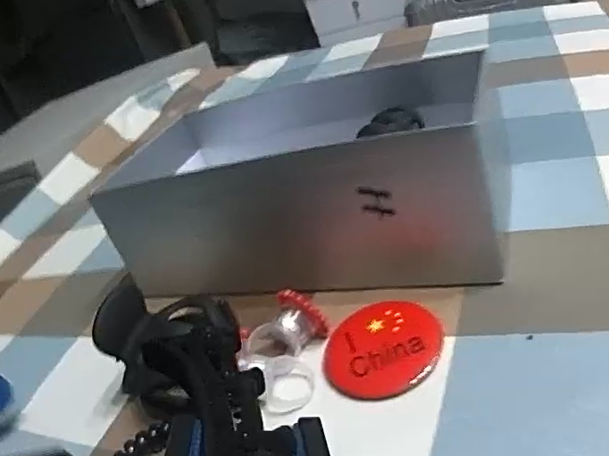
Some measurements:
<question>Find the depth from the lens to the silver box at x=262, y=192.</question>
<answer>8.3 in</answer>
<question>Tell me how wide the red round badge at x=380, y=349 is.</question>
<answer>1.7 in</answer>
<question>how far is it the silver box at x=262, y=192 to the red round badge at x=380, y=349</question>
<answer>3.0 in</answer>
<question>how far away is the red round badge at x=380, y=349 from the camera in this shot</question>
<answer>7.1 in</answer>
